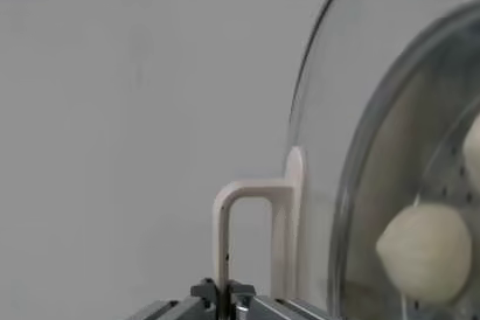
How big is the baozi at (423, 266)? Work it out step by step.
True span ~ 7.6 cm
Endpoints: (423, 203), (423, 303)
Apparent span = 303 - 203 = 100 px
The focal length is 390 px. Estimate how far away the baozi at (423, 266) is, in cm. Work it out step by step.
Depth = focal length * true span / apparent span = 390 * 7.6 / 100 = 29.6 cm
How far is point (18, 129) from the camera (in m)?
0.506
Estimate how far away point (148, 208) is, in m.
0.519
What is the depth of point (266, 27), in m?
0.481
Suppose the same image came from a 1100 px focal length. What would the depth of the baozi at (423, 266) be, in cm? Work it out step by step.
Depth = focal length * true span / apparent span = 1100 * 7.6 / 100 = 83.6 cm
